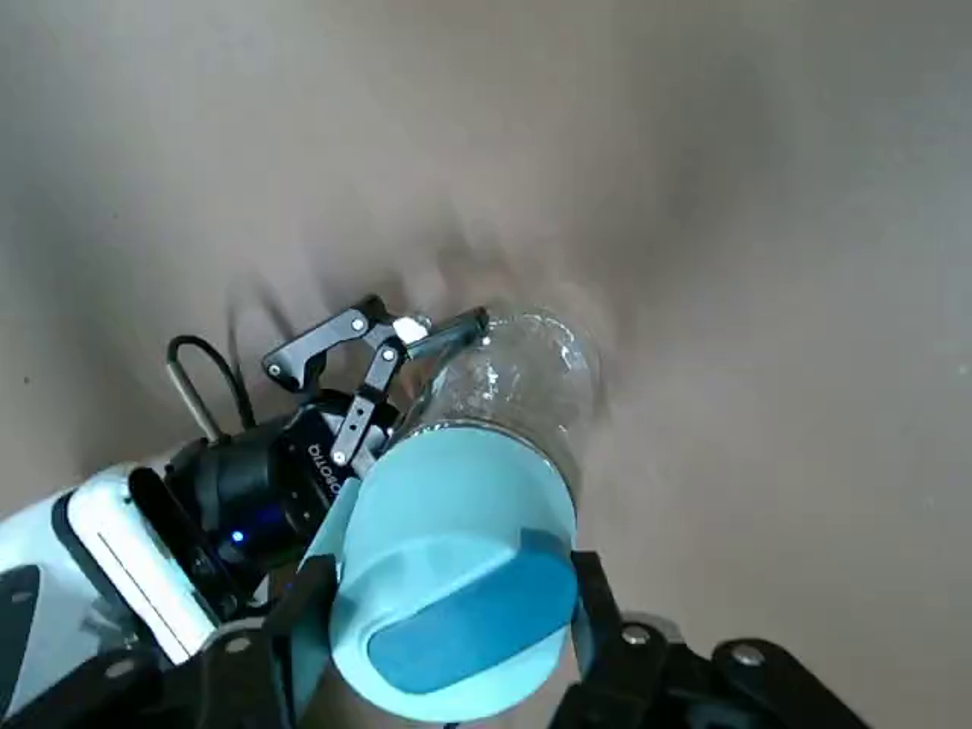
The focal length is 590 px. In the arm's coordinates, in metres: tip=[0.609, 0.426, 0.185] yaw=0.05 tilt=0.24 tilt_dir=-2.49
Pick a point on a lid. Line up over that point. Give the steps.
Lid: pixel (457, 509)
Going straight down, the gripper lands at: (455, 573)
Error right in the image ≈ 0.003 m
Error up in the image ≈ 0.023 m
Image right, in the arm's axes = (cos(yaw), sin(yaw)) = (cos(0.05), sin(0.05)) = (0.999, 0.050)
Image up, in the arm's axes = (-sin(yaw), cos(yaw)) = (-0.050, 0.999)
Move = error right × image right + error up × image up = 0.003 × (0.999, 0.050) + 0.023 × (-0.050, 0.999) = (0.002, 0.023) m
Target = tip + move = (0.609, 0.426) + (0.002, 0.023) = (0.611, 0.449) m
Distance to move = √(0.002² + 0.023²) = 0.023 m
Lined up to begin with (within 0.02 m)? 0.023 ≥ 0.02, so no
